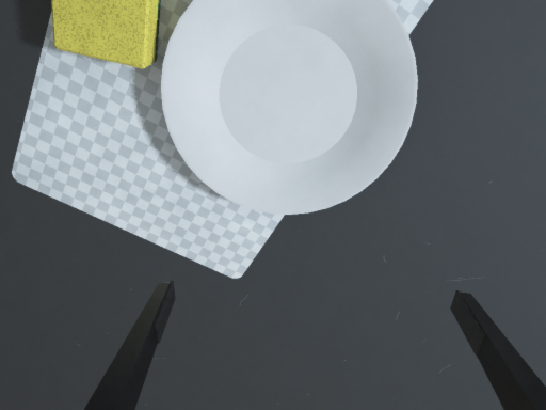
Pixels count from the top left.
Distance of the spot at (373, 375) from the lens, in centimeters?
51.5 cm
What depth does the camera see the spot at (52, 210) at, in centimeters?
39.8 cm
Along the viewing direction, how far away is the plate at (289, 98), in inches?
13.0 in
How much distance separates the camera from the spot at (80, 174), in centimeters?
37.6 cm
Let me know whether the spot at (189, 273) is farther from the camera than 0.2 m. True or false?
true
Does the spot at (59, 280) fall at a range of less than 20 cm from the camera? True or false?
false
